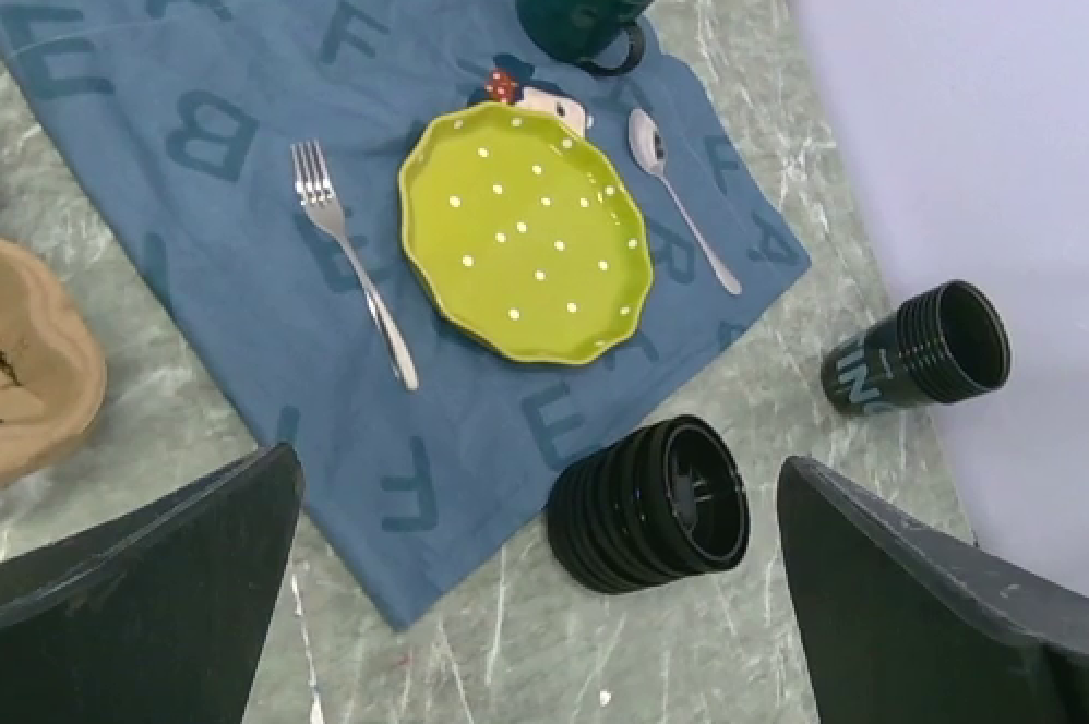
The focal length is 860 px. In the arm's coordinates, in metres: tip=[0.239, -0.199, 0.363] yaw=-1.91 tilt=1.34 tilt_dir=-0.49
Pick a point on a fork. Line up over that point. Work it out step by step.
Fork: at (321, 206)
Where the gripper would land: (179, 640)
Error right in the image ≈ 0.033 m
Error up in the image ≈ 0.261 m
Image right, in the arm's axes = (cos(yaw), sin(yaw)) = (cos(-1.91), sin(-1.91)) = (-0.333, -0.943)
Image up, in the arm's axes = (-sin(yaw), cos(yaw)) = (0.943, -0.333)
Move = error right · image right + error up · image up = 0.033 · (-0.333, -0.943) + 0.261 · (0.943, -0.333) = (0.235, -0.118) m
Goal = tip + move = (0.239, -0.199) + (0.235, -0.118) = (0.474, -0.317) m
Length of the move = √(0.235² + (-0.118)²) = 0.263 m
Lined up already (within 0.02 m)? 0.263 ≥ 0.02, so no
